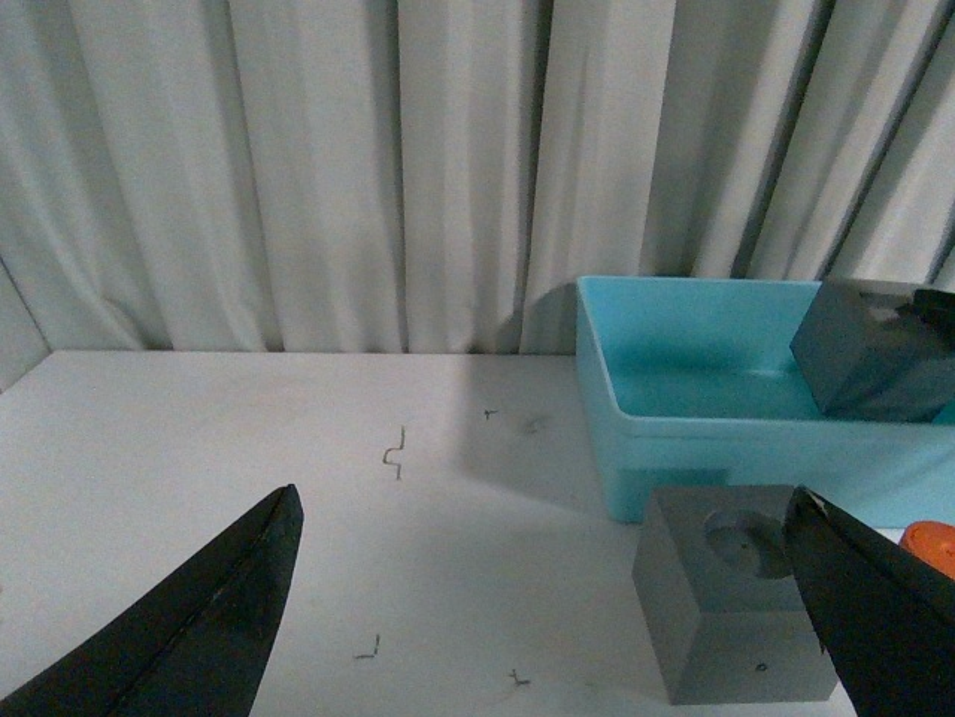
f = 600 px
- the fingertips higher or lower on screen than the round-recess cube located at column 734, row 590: higher
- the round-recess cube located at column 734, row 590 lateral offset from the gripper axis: right 12.0 cm
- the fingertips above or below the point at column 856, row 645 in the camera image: above
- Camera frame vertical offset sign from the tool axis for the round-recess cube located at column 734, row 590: down
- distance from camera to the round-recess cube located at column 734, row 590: 29.6 cm
